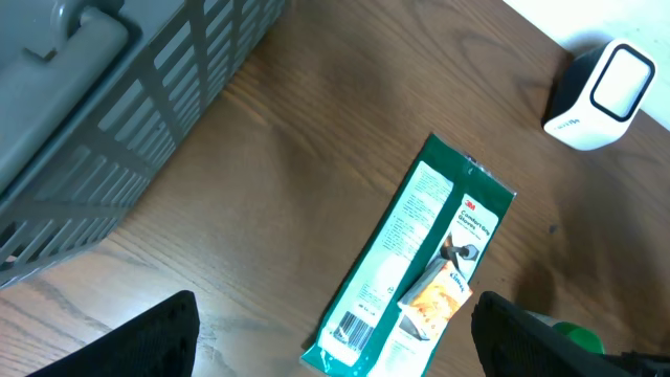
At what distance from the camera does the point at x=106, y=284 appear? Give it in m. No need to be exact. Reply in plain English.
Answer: Measured from the camera, the point at x=106, y=284 is 0.32m away.
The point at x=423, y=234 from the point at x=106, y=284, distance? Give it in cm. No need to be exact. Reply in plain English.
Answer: distance from the point at x=423, y=234 to the point at x=106, y=284 is roughly 33cm
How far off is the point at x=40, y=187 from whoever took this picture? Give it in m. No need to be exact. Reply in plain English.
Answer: The point at x=40, y=187 is at a depth of 0.13m.
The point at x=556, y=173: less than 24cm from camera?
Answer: No.
